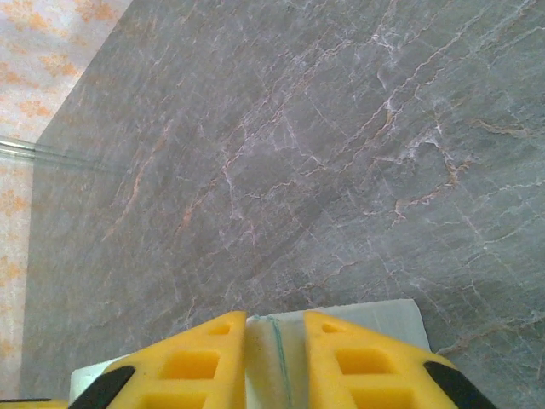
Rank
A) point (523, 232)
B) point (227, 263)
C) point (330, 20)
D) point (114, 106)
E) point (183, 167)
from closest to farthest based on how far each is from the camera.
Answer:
point (523, 232), point (330, 20), point (227, 263), point (183, 167), point (114, 106)

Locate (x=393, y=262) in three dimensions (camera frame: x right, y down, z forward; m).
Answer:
(0.061, 0.031, 0.172)

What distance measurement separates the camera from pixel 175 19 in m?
0.365

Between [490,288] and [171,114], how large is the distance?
1.023ft

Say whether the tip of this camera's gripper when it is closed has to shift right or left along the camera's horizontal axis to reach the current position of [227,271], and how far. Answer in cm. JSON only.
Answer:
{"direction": "left", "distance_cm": 3.7}

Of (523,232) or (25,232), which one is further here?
(25,232)

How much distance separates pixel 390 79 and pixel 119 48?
0.426 m

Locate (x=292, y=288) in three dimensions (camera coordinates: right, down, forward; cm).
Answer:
(1.1, 5.5, 21.2)

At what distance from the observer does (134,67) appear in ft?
1.387

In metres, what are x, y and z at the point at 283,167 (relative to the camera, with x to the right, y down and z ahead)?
(0.006, -0.024, 0.230)

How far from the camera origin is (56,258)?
53.5 cm

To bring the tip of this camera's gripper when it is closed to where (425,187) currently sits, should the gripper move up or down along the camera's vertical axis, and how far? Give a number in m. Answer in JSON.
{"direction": "up", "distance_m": 0.043}

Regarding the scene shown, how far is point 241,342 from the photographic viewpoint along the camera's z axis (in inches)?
2.95

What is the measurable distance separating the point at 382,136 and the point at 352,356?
0.140 metres

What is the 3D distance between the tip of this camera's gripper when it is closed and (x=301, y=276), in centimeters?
11.7

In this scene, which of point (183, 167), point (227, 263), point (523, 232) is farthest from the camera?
point (183, 167)

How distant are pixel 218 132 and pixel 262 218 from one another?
94 mm

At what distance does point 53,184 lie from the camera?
1.976 feet

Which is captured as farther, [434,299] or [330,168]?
[330,168]

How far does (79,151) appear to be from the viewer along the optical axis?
52.6 centimetres

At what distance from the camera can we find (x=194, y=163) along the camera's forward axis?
0.304 meters

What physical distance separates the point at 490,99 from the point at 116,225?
390mm

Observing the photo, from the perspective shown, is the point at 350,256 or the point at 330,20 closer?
the point at 350,256

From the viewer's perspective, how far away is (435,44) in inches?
6.73

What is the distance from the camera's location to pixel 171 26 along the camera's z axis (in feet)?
1.210

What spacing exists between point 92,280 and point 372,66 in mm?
417

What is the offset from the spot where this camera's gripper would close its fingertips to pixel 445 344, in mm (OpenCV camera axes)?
(77, 30, 57)
